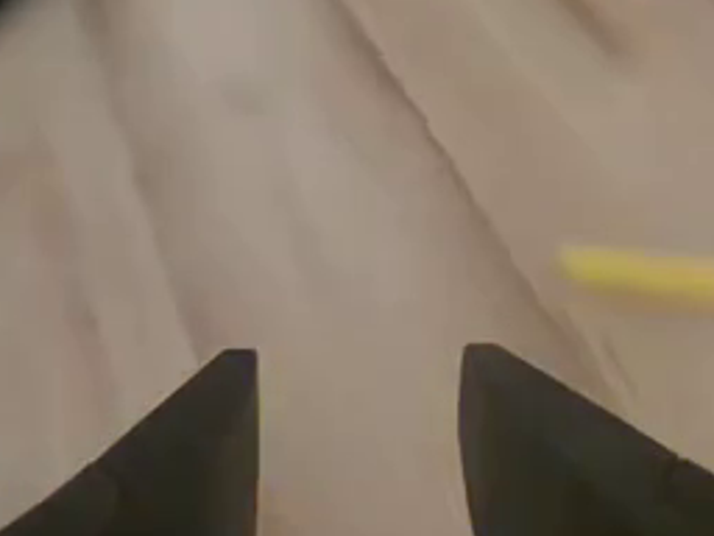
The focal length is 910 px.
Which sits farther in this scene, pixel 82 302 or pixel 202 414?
pixel 82 302

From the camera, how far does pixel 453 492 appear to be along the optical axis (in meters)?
0.322

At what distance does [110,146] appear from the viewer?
479mm

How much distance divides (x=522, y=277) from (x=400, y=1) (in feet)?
0.507

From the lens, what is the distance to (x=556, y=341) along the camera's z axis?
0.324 m

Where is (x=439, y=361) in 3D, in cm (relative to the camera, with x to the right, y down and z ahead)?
(3.0, 3.4, 34.3)

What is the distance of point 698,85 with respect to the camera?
1.098ft

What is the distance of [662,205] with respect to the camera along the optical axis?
324 millimetres

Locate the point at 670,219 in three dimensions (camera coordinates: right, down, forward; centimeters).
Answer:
(10.7, -1.7, 32.1)

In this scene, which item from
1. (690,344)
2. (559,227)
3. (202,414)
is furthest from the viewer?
(559,227)

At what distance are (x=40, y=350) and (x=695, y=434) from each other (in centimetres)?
30.7

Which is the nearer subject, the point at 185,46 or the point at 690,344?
the point at 690,344

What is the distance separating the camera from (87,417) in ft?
1.362

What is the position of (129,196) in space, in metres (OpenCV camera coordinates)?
(-0.118, -0.037, 0.458)

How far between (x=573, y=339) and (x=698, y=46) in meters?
0.119

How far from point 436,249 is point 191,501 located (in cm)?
29.8

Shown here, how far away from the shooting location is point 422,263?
0.361 m

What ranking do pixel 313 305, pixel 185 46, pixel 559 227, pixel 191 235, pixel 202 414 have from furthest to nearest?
pixel 185 46
pixel 191 235
pixel 313 305
pixel 559 227
pixel 202 414

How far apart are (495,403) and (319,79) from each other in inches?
13.69

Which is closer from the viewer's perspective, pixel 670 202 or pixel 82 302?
pixel 670 202

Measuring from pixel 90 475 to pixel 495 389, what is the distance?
44mm

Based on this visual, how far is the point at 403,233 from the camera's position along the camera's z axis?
1.216 feet

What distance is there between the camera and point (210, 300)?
40.6 centimetres
